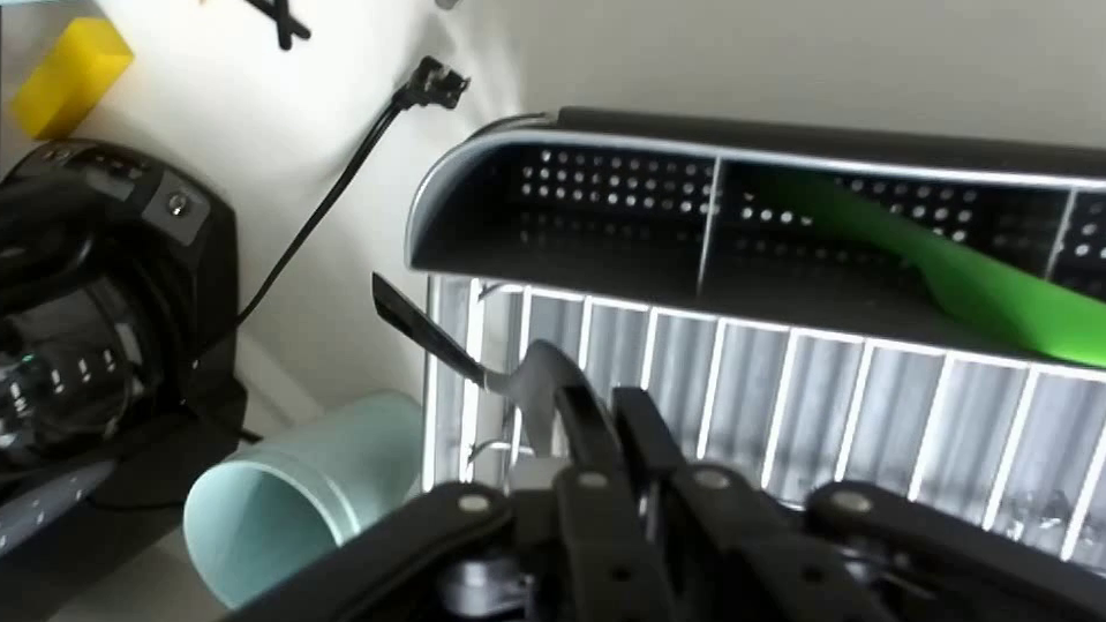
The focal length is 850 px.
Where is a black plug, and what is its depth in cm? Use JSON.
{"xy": [438, 85], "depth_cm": 41.7}
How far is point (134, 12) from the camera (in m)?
0.497
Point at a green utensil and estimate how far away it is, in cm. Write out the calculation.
Location: (1013, 305)
Opposite edges: (949, 314), (976, 252)
Size in pixels = √((976 - 949)² + (314 - 252)²) = 68 px
True size ≈ 2.4 cm
Depth = focal length × true size / size in pixels = 850 × 2.4 / 68 = 30.0 cm
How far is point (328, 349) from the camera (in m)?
0.520
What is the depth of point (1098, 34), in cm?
33.9
